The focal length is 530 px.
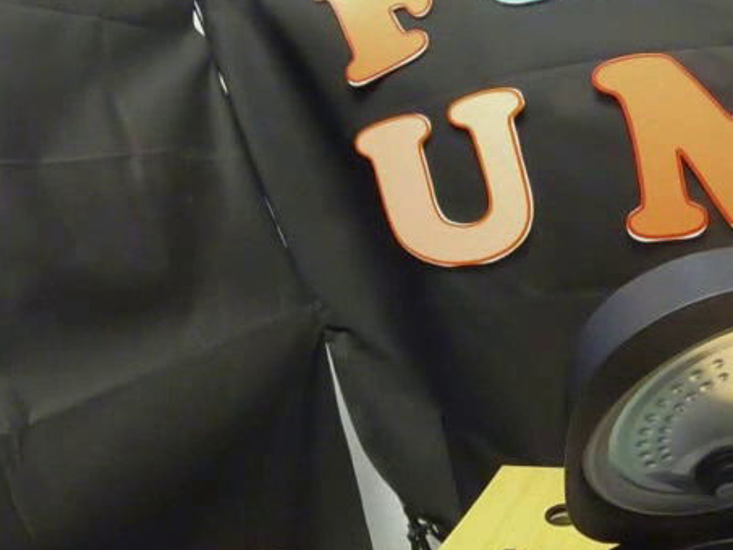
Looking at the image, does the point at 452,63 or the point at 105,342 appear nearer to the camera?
the point at 105,342

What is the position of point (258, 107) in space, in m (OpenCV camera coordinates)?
(-0.241, -0.435, 1.102)

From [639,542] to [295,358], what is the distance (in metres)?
0.830

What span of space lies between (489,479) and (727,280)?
41.24 inches

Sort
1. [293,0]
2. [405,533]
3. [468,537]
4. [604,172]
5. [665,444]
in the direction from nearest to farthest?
[665,444], [468,537], [604,172], [293,0], [405,533]

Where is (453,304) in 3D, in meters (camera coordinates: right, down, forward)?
(0.166, 0.063, 0.971)

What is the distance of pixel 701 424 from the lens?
0.248 metres

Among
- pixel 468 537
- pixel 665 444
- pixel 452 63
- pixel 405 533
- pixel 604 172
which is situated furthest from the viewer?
pixel 405 533

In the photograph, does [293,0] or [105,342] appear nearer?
[105,342]

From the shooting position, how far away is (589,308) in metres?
0.770

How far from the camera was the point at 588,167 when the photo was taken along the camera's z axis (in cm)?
71.9

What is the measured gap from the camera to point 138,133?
86.3 centimetres

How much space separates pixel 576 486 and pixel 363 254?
0.856 metres

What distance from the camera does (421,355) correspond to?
1124mm

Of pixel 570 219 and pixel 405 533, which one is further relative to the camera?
pixel 405 533

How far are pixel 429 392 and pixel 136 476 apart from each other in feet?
2.249

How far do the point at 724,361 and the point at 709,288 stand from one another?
0.067m

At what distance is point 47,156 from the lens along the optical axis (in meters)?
0.680

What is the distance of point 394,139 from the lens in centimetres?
94.4

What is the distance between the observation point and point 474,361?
3.195ft

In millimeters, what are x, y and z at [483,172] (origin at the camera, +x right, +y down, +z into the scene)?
(193, -200, 844)

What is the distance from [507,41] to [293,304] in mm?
734

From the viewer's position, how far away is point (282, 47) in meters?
1.087
